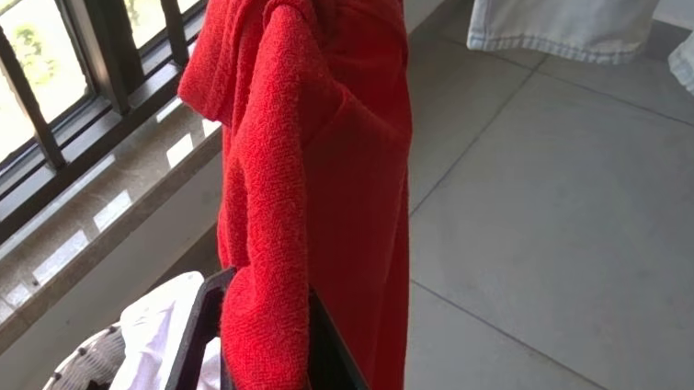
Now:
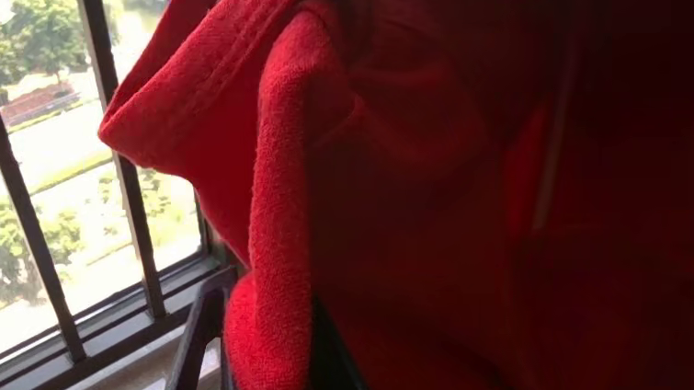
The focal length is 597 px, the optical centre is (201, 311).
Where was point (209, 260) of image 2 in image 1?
[98, 101]
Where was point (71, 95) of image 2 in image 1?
out of view
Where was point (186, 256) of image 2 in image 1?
[74, 101]
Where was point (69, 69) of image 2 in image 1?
out of view
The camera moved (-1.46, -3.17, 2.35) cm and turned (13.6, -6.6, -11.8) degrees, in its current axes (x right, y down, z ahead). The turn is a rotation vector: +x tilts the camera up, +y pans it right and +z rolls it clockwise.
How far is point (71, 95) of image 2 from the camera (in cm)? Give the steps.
Same point in image 1: out of view, so can't triangulate
Depth by eye ≈ 65.9 cm
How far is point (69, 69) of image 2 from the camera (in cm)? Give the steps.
Same point in image 1: out of view, so can't triangulate
Depth by eye ≈ 63.9 cm
